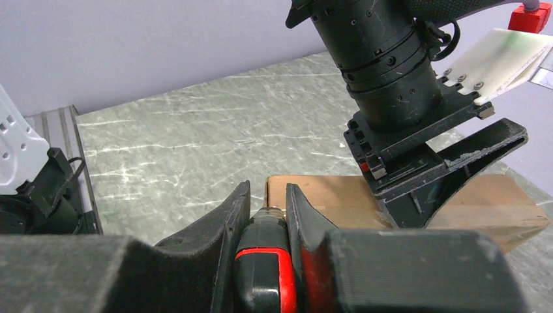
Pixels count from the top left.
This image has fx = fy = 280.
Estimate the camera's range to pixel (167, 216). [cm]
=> 43.2 centimetres
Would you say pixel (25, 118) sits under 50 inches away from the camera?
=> Yep
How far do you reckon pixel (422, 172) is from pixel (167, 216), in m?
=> 0.373 metres
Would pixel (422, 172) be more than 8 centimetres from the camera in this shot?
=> Yep
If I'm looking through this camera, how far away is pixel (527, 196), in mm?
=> 274 millimetres
